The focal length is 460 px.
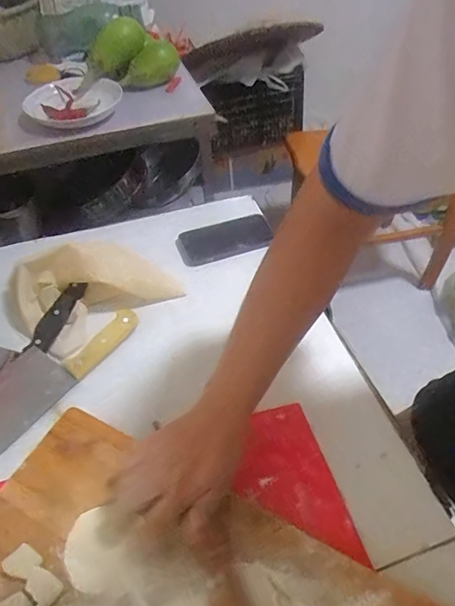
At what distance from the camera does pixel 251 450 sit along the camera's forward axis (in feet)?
1.621

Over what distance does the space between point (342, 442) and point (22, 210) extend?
0.919 meters

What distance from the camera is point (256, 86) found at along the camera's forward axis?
68.36 inches

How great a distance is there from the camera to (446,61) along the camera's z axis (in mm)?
252

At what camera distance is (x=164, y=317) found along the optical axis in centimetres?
63.4

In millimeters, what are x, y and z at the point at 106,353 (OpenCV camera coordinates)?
(-156, 66, 590)

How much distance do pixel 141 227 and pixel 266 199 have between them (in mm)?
1347

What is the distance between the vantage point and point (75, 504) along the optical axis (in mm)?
444

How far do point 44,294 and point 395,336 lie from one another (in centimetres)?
117.8

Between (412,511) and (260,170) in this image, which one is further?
(260,170)

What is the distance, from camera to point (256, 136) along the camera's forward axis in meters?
1.850

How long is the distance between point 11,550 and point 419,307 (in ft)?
4.608

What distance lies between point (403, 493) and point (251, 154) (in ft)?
5.399

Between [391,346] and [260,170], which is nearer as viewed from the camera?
[391,346]

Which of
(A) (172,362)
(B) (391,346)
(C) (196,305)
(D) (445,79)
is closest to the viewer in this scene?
(D) (445,79)

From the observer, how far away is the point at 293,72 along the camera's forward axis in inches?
67.16

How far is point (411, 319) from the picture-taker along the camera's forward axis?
4.949 feet

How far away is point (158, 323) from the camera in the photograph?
625mm

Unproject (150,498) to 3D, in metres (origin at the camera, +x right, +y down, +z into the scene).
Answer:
(-0.067, 0.170, 0.396)

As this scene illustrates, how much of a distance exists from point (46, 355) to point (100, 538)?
24.6 centimetres

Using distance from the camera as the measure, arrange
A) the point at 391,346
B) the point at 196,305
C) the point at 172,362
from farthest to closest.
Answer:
1. the point at 391,346
2. the point at 196,305
3. the point at 172,362

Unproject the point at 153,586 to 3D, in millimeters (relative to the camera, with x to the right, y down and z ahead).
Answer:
(-65, 248, 397)

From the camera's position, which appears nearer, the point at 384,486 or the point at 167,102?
the point at 384,486
